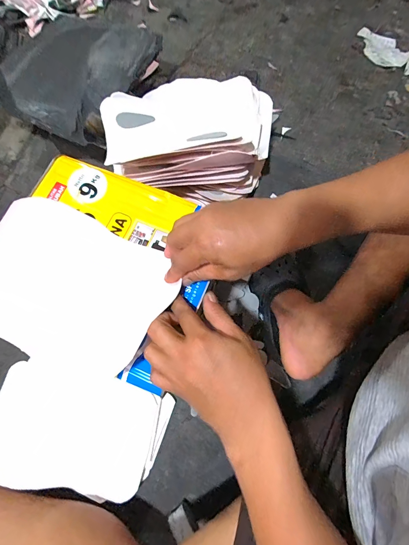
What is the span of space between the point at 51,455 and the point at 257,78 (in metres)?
0.958

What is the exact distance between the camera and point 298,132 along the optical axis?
68.6 cm

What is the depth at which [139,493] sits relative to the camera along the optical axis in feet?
1.499

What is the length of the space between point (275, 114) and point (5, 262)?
0.666 metres

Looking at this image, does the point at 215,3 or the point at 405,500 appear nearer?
the point at 405,500

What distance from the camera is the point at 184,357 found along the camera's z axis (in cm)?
24.9

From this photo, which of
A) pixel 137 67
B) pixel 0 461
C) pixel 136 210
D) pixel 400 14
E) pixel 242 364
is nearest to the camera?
pixel 242 364

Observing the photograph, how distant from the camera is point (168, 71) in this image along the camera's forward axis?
0.763 metres

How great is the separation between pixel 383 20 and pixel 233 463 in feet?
3.725

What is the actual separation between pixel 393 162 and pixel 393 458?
28.4 cm

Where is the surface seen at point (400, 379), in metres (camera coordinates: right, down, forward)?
(0.212, 0.116, 0.300)

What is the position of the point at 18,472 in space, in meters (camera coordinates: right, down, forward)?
(-0.283, 0.304, 0.421)

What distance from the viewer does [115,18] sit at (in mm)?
828

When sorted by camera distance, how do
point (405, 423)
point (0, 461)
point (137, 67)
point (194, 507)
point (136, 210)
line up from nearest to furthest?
point (405, 423)
point (136, 210)
point (0, 461)
point (194, 507)
point (137, 67)

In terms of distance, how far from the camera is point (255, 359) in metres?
0.253

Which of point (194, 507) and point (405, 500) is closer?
point (405, 500)

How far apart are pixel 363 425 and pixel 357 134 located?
672mm

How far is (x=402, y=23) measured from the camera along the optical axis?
776 millimetres

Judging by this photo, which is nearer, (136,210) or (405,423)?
(405,423)

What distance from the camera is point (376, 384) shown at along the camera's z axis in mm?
321

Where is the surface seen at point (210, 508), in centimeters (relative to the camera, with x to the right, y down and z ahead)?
(1.0, 40.1, 46.9)

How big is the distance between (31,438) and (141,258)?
0.353 metres

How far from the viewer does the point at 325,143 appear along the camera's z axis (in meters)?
0.686
